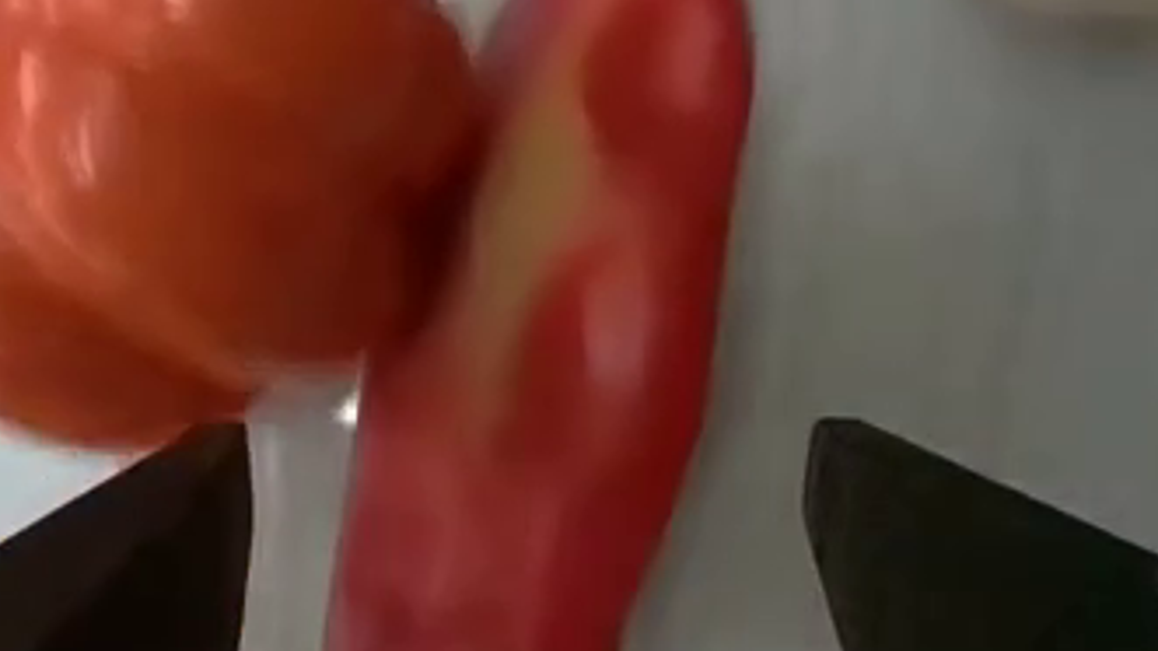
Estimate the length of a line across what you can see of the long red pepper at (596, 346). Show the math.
True size ≈ 3.1 cm
Edges: (440, 303), (710, 378)
Apparent size = sqrt((710 - 440)^2 + (378 - 303)^2) = 280 px
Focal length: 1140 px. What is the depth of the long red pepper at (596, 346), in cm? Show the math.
Distance from the camera = focal length * true size / apparent size = 1140 * 3.1 / 280 = 12.6 cm
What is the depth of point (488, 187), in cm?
12.6
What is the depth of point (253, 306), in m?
0.106
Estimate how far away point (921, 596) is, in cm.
8.5
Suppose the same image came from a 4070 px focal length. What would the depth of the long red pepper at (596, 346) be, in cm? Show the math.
Distance from the camera = focal length * true size / apparent size = 4070 * 3.1 / 280 = 45.1 cm
